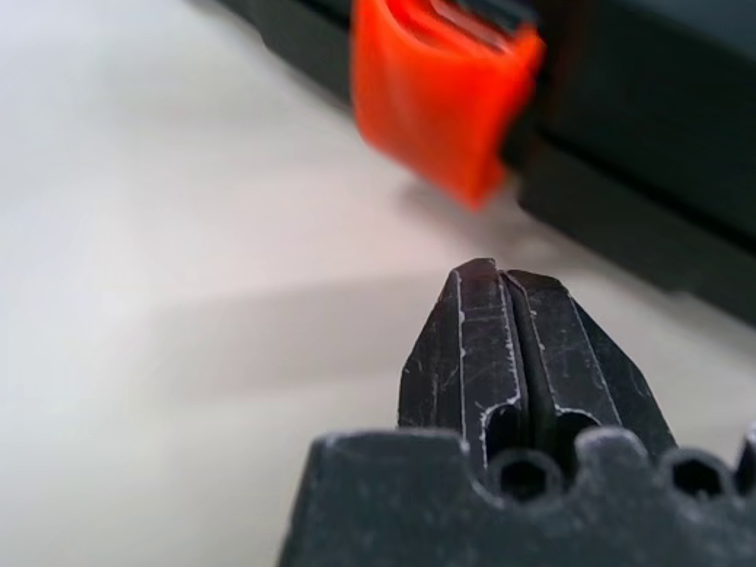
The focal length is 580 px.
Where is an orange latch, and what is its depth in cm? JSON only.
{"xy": [436, 77], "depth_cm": 8.7}
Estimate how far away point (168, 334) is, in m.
0.103
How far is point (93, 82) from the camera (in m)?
0.134
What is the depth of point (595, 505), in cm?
4.6
